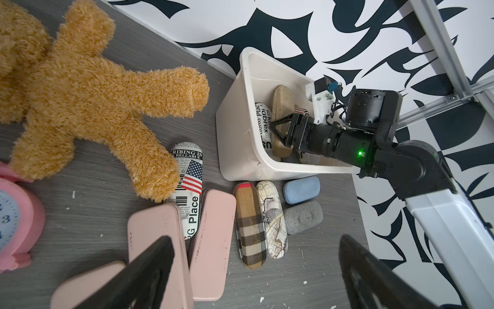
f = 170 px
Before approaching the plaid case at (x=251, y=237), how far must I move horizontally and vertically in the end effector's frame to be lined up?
0.001 m to the left, then 0.213 m down

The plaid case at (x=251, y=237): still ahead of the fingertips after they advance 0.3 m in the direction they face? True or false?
false

